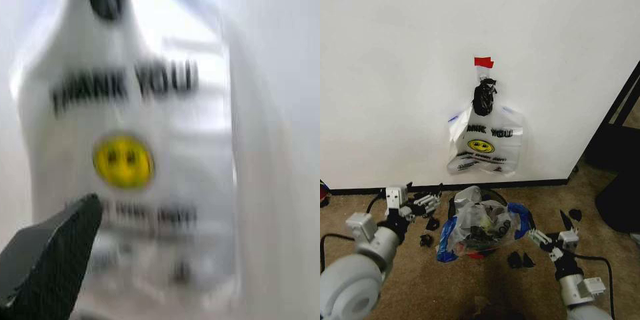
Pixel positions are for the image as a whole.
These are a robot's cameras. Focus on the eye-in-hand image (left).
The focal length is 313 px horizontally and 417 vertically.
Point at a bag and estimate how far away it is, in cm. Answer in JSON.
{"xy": [134, 159], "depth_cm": 44.4}
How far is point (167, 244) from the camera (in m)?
0.449
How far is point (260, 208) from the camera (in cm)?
47.5
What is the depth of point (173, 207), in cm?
43.1
